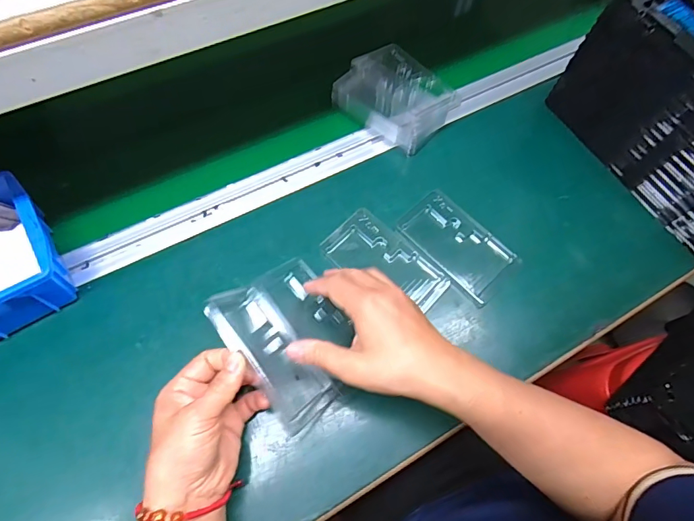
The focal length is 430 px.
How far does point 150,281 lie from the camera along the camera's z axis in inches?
16.49

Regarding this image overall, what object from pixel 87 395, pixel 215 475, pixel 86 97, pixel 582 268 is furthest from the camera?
pixel 86 97

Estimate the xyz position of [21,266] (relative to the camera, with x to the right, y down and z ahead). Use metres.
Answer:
(-0.307, 0.005, 0.401)

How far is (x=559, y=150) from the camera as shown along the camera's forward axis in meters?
0.534

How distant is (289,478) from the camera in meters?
0.363

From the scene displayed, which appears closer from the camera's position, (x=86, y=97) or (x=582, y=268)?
(x=582, y=268)

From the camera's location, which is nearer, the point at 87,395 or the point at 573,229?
the point at 87,395

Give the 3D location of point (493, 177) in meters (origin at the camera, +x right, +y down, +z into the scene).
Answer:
(0.176, -0.099, 0.507)

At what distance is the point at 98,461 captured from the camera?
0.359 meters

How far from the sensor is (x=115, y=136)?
2.640 feet

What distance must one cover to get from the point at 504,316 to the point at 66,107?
77.7 centimetres

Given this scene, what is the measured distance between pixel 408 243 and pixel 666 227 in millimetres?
302

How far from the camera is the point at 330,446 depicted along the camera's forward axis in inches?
14.75

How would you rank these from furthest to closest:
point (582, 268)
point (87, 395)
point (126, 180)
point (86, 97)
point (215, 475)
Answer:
1. point (126, 180)
2. point (86, 97)
3. point (582, 268)
4. point (87, 395)
5. point (215, 475)

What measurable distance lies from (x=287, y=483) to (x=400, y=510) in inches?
8.01

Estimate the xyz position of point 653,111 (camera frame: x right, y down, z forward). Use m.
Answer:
(0.317, -0.154, 0.439)

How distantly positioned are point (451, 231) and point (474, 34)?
658mm

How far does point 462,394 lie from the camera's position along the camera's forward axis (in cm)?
30.8

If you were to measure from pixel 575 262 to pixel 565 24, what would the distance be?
0.554 metres

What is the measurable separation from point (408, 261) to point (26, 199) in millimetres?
369

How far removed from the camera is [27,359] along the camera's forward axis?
0.397m

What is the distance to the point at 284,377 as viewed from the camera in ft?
1.291
